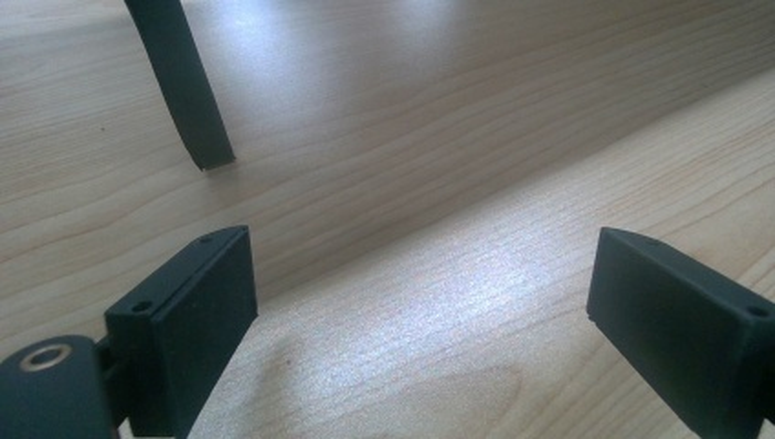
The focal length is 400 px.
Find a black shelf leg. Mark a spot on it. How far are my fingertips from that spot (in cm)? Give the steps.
Where the fingertips would meet: at (420, 245), depth ≈ 11.4 cm
Black shelf leg: at (187, 90), depth ≈ 12.8 cm
Forward = object depth - fingertip depth = 12.8 - 11.4 = 1.4 cm
Right of the fingertips ≈ -7.4 cm
Down from the fingertips ≈ -4.9 cm
Straight-line distance = √(forward² + right² + down²) = √(1.4² + (-7.4)² + (-4.9)²) = 9.0 cm
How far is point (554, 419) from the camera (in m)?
0.105
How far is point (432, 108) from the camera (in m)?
0.187
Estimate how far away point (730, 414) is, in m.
0.061
